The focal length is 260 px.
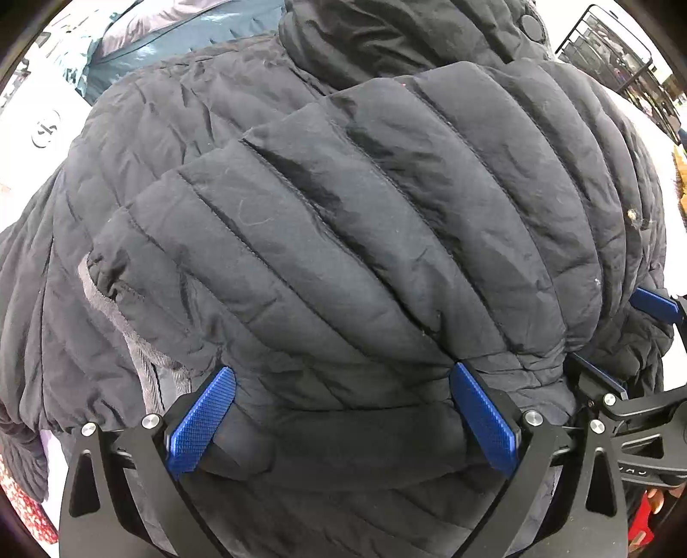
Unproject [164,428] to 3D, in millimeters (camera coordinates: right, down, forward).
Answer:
(-57, 45, 61)

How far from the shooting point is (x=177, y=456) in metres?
0.06

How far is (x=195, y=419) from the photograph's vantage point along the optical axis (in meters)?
0.07

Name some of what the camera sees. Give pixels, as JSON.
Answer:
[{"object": "black wire basket", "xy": [614, 47]}, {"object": "black quilted puffer jacket", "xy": [343, 223]}, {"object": "teal garment", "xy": [171, 30]}]

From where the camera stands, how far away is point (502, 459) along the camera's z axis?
0.190ft

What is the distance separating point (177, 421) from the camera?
6.6 centimetres

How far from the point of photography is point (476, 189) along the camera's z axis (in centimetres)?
10.8

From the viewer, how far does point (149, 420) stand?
0.201 feet

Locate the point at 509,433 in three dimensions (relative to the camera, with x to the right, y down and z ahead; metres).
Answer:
(0.050, 0.044, 0.059)

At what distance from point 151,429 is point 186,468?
1.7cm

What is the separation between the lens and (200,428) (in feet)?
0.25

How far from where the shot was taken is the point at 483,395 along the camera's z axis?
0.08 metres
